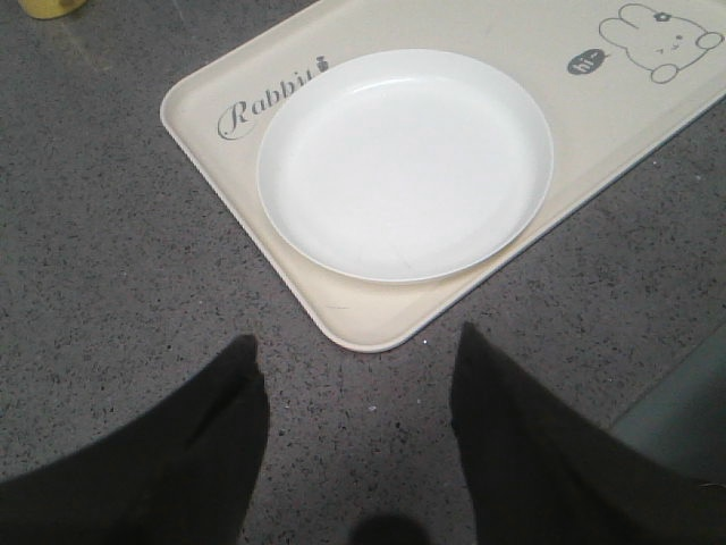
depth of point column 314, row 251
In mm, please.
328mm
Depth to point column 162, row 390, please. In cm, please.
30.7cm
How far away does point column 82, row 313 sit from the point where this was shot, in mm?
339mm
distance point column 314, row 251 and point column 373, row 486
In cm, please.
13.2cm
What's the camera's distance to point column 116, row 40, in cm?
47.6cm
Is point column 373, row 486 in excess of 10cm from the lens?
yes
